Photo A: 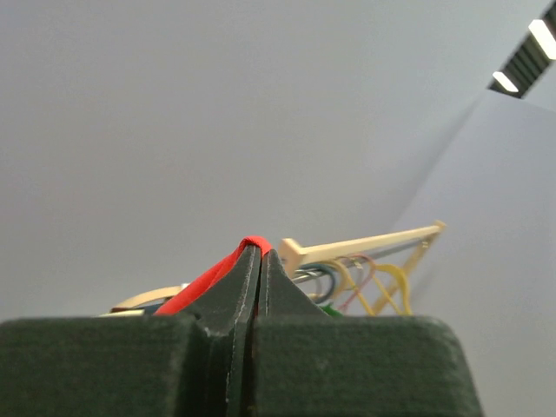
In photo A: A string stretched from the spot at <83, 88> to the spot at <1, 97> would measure 3.6 in.
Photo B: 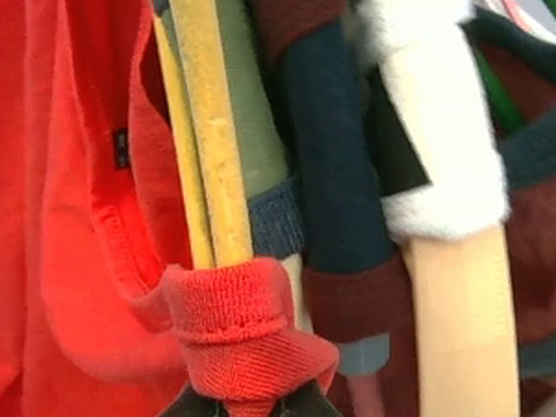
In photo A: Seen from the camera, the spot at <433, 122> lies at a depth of 34.9 in.
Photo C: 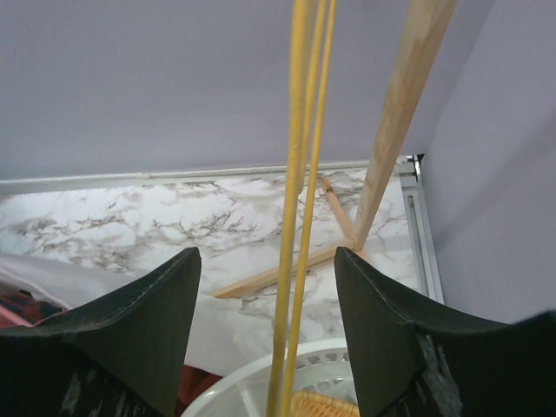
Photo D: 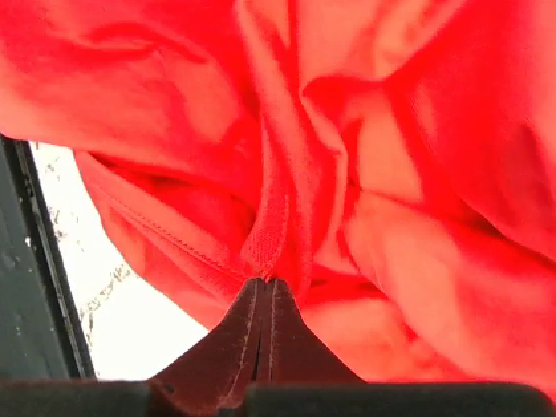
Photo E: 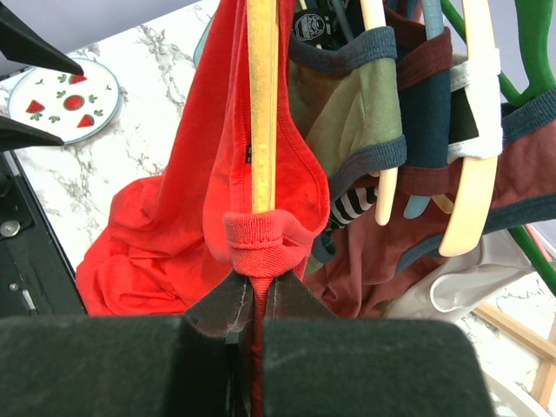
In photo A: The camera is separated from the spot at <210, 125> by 22.3 in.
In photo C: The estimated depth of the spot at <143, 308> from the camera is 3.5 in.
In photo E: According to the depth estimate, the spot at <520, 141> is 7.9 in from the camera.
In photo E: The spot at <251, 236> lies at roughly 3.8 in from the camera.
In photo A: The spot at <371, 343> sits 1.2 in from the camera.
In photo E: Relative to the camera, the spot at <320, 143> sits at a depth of 10.7 in.
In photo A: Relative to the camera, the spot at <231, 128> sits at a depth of 23.1 in.
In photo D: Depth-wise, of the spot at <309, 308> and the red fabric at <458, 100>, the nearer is the red fabric at <458, 100>.
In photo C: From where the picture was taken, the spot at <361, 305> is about 4.1 in away.
